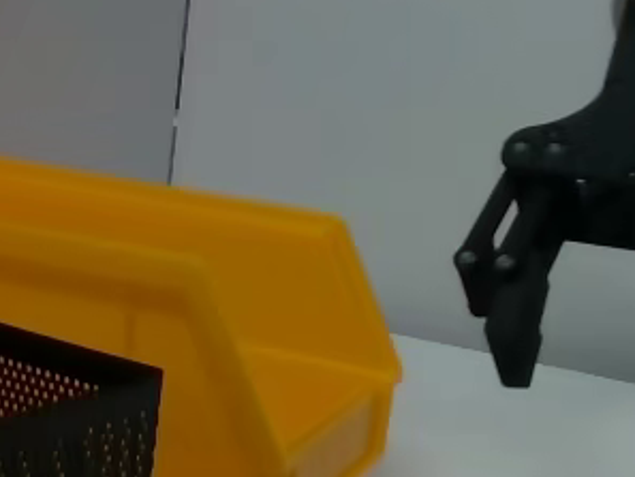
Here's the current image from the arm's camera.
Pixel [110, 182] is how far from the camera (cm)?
It's about 57.1 cm away.

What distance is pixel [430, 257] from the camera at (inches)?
Approximately 35.0 in.

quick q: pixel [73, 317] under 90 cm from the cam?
yes

